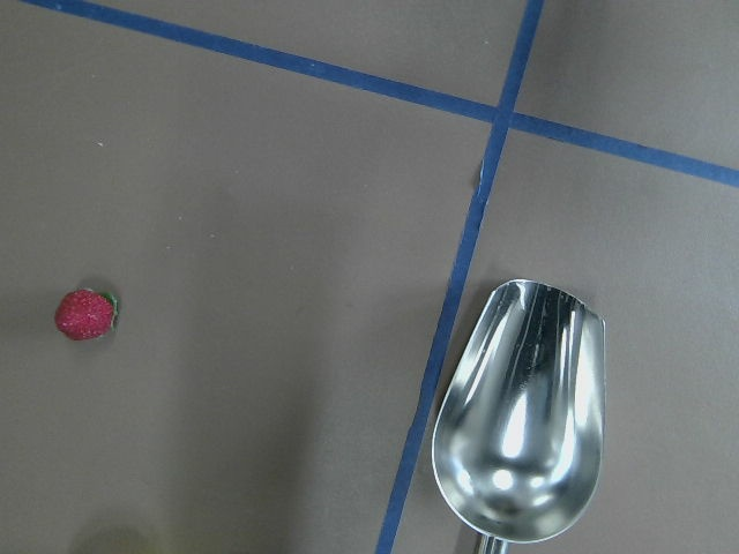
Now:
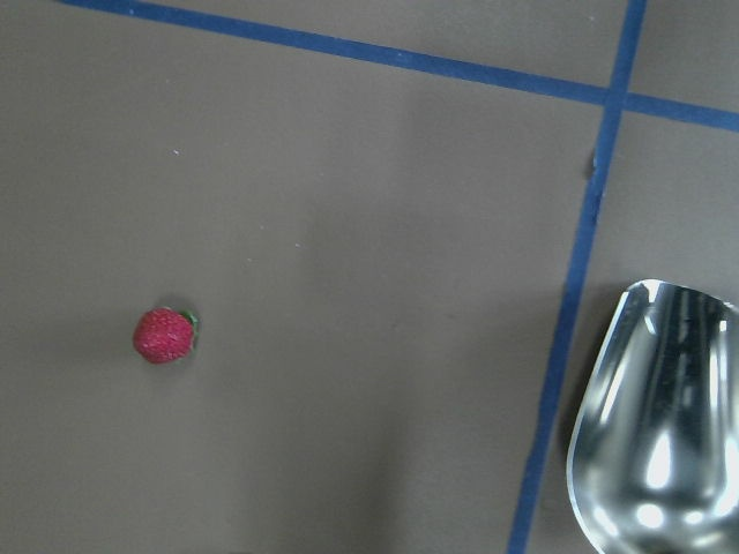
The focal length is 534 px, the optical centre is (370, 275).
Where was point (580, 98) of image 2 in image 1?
[471, 115]
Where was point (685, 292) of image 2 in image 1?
[547, 290]
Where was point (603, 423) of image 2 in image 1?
[469, 398]
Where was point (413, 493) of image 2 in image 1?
[311, 458]
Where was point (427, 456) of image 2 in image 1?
[324, 426]
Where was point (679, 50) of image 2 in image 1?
[560, 77]
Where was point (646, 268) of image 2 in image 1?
[519, 268]
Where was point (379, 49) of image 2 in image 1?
[293, 57]
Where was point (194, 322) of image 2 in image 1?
[114, 303]
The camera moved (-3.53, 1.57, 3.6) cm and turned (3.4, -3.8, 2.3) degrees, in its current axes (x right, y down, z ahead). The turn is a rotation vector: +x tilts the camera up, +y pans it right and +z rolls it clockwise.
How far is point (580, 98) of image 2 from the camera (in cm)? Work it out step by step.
Same point in image 1: (471, 115)
Lens distortion: small
Corrected for the turn = (471, 115) rotated by (-3.4, 3.8, -2.3) degrees = (500, 142)
Shift in x = 500 - 580 = -80 px
Pixels from centre = 500 - 370 = 130 px
Depth = (focal length × move right - pixels from centre × move ahead) / shift = (534 × (-3.53) - 130 × 3.6) / (-80) = (-1885.02 - 468) / (-80) = -2353.02 / (-80) = 29.4 cm
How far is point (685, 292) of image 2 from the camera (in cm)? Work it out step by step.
Same point in image 1: (547, 290)
Lens distortion: small
Corrected for the turn = (547, 290) rotated by (-3.4, 3.8, -2.3) degrees = (589, 315)
Shift in x = 589 - 685 = -96 px
Pixels from centre = 589 - 370 = 219 px
Depth = (focal length × move right - pixels from centre × move ahead) / shift = (534 × (-3.53) - 219 × 3.6) / (-96) = (-1885.02 - 788.4) / (-96) = -2673.42 / (-96) = 27.8 cm
